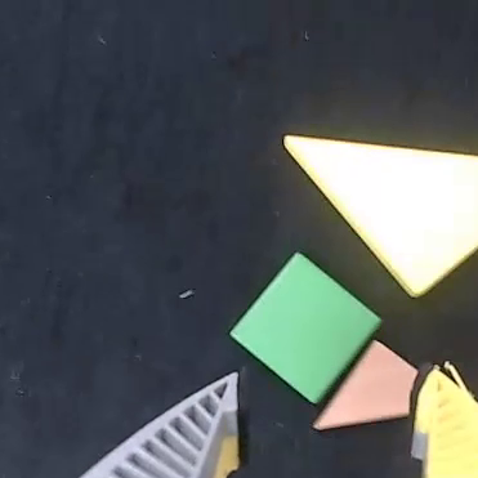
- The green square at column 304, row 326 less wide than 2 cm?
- No.
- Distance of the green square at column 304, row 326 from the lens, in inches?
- 7.3 in.
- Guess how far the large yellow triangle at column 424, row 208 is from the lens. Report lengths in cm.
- 19.2 cm.
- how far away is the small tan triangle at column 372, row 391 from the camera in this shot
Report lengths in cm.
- 18.9 cm.
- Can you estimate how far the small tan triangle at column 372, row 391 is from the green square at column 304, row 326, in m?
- 0.031 m.
